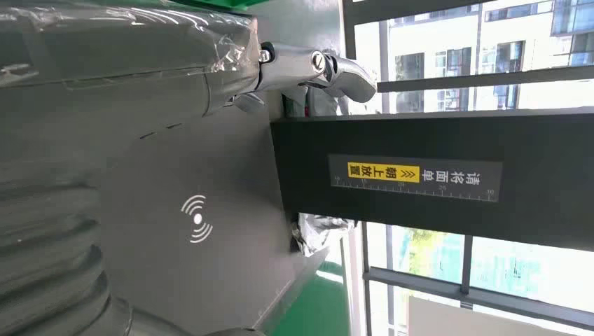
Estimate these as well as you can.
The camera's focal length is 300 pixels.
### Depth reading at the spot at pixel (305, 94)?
49.1 cm.

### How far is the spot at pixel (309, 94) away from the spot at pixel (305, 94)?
0.9 cm.

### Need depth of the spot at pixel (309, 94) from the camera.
48.6 cm.

